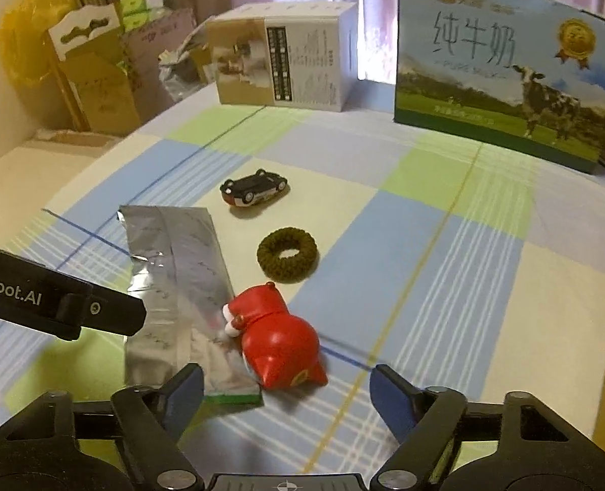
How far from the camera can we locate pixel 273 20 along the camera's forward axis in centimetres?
40.8

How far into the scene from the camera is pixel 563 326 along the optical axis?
0.761 feet

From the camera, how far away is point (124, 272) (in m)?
0.298

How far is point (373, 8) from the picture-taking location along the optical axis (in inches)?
45.71

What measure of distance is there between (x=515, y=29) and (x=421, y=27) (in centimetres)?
10.5

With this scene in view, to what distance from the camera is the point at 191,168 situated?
400 mm

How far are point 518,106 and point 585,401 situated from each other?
0.323m

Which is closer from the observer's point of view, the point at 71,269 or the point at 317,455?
the point at 317,455

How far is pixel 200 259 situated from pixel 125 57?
3.162ft

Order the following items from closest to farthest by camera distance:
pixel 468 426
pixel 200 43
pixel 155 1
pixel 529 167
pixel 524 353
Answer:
pixel 468 426 < pixel 524 353 < pixel 529 167 < pixel 200 43 < pixel 155 1

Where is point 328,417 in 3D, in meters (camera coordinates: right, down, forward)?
(0.016, 0.099, 0.203)

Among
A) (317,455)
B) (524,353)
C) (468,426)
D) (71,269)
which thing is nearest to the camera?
(468,426)

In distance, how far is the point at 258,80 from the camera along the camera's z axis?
476 millimetres

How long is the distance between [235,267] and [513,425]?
0.814 feet

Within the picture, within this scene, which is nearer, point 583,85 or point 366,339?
point 366,339

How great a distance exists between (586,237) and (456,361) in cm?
21.4

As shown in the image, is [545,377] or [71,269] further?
[71,269]

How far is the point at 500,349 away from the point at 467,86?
300mm

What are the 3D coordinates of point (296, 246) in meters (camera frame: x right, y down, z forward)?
(-0.005, 0.001, 0.300)

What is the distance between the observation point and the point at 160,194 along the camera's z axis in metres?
0.372

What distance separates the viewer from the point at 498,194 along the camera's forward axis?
1.127 feet

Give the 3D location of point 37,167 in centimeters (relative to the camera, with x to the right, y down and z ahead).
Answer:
(-91.6, -29.8, 106.4)

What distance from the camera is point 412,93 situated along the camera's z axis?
1.353 feet
